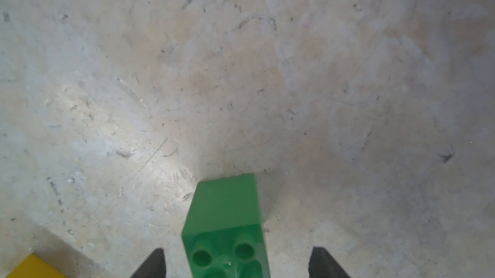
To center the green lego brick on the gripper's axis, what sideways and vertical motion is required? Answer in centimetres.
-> left 0.6 centimetres and up 1.5 centimetres
